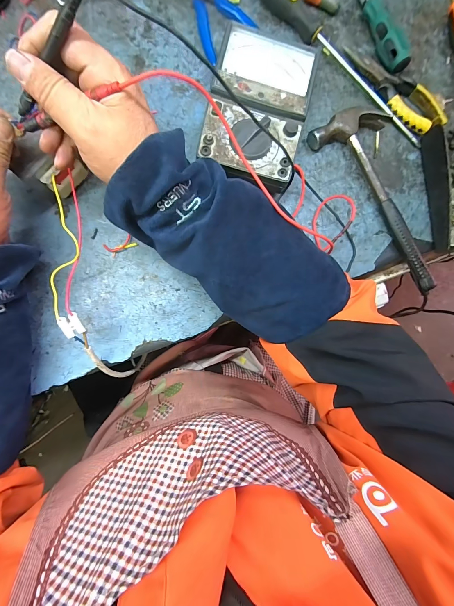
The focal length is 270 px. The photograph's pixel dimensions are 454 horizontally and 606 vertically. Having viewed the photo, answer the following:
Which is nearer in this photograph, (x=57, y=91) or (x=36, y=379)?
(x=57, y=91)

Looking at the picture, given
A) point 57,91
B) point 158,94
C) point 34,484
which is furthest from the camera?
point 158,94

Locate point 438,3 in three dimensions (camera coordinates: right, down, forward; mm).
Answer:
(303, -430, 391)

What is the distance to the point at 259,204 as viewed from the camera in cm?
25.2

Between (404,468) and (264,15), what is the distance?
1.743ft

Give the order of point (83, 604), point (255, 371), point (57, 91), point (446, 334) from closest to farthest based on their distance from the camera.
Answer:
point (83, 604) → point (57, 91) → point (255, 371) → point (446, 334)

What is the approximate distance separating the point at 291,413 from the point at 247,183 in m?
0.32

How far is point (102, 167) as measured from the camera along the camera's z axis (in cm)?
21.7

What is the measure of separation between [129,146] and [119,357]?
0.22 metres

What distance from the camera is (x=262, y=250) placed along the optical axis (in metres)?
0.24

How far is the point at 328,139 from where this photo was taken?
34.4cm

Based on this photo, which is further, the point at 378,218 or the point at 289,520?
the point at 378,218

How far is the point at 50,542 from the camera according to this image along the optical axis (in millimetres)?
192

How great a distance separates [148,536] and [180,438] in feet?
0.22

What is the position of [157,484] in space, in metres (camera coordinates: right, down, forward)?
(-0.052, 0.135, 0.202)

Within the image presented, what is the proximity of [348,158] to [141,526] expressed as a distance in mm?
442

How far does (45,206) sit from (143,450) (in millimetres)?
287

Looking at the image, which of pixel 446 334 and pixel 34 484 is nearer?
pixel 34 484

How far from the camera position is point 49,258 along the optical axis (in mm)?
315

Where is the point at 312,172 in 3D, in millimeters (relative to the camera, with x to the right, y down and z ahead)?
(111, -171, 356)

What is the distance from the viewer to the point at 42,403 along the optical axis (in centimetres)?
102.9

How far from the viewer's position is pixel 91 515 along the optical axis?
202 millimetres

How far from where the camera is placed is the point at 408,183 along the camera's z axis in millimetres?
367
